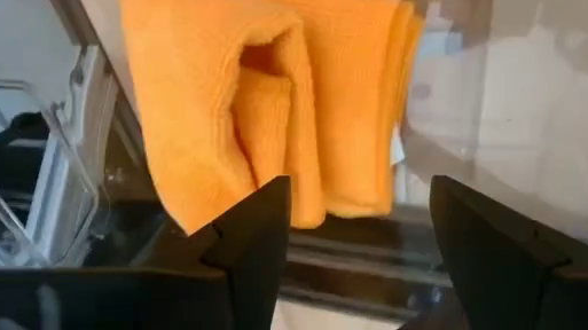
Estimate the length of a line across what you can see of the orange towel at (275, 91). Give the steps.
True size ~ 10.9 cm
Endpoints: (136, 99), (406, 85)
Size in the image = sqrt((406 - 136)**2 + (99 - 85)**2) = 270 px
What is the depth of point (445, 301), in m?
0.228
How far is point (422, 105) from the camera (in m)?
0.159
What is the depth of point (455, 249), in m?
0.092
